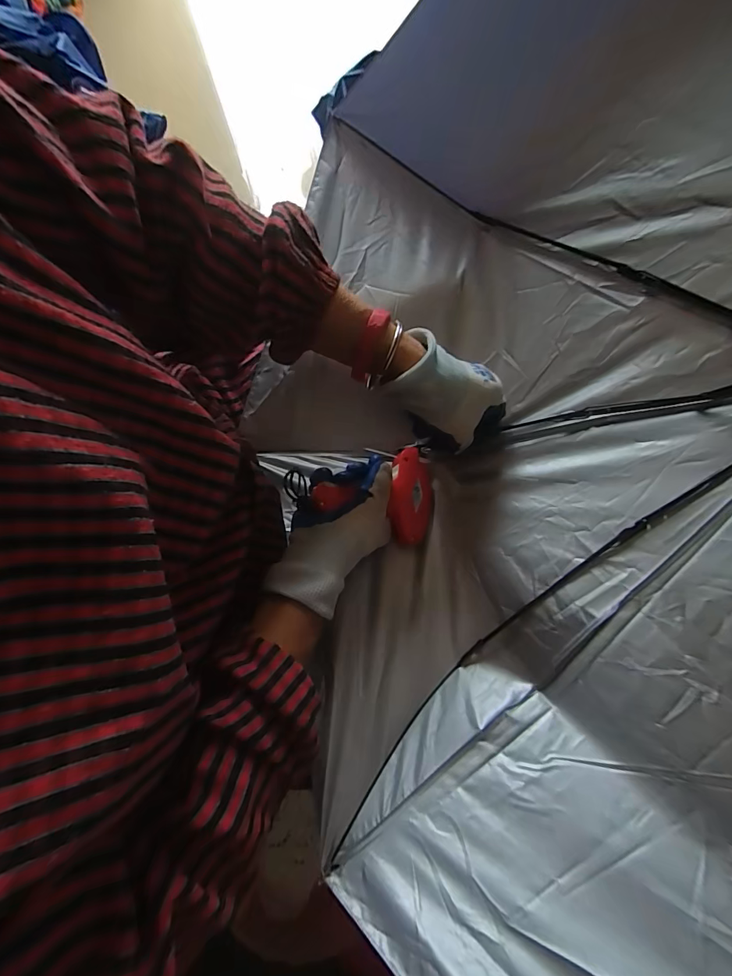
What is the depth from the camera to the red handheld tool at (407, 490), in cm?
40.3
